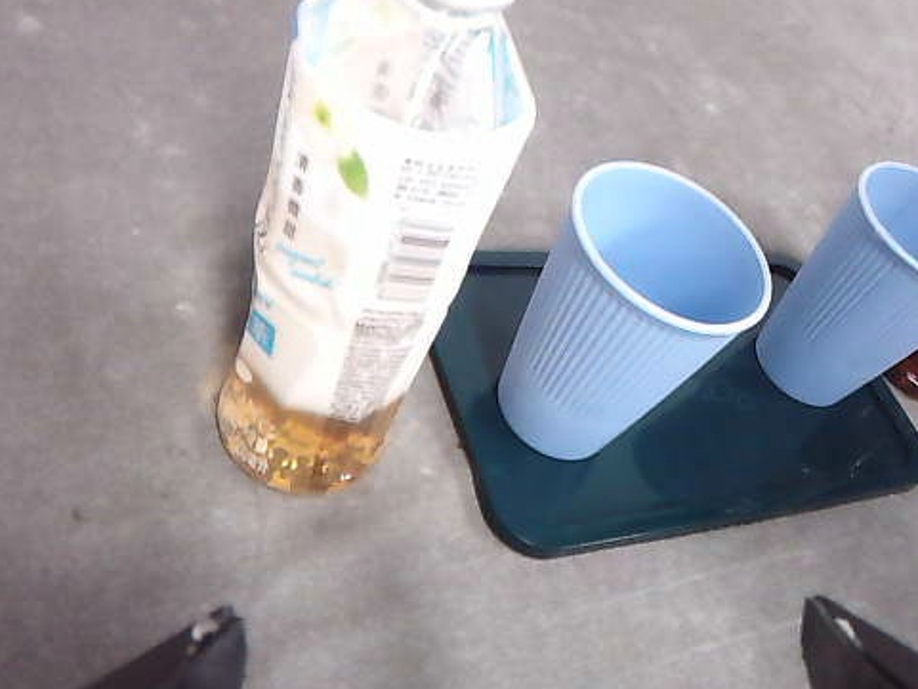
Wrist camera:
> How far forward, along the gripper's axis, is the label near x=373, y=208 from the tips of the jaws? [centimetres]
approx. 11.9 centimetres
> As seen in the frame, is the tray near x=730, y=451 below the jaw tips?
no
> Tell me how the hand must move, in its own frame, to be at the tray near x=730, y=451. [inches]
right: 3.9 inches, down: 3.7 inches and forward: 11.4 inches
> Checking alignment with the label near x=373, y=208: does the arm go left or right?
left
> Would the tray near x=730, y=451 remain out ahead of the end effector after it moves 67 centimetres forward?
no
